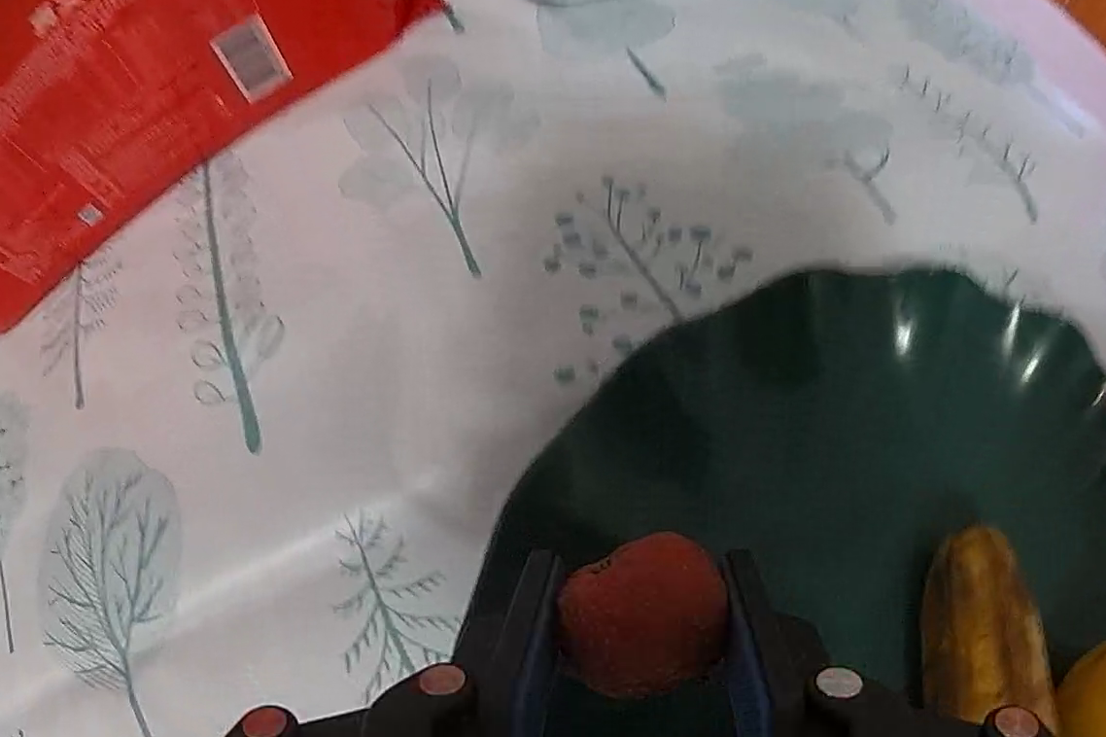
Setting something down next to the small red tomato at pixel column 641, row 617 but not between the small red tomato at pixel column 641, row 617 and the red package at pixel column 225, row 34, which side of the small red tomato at pixel column 641, row 617 should it go, right or left?
Answer: right
If the right half of the photo were blacked out, could you still see the red package at pixel column 225, row 34?
Answer: yes
When rendering a z-buffer whose values increase with distance from the camera, which has the smaller value, the red package at pixel column 225, row 34 or the small red tomato at pixel column 641, row 617?
Answer: the small red tomato
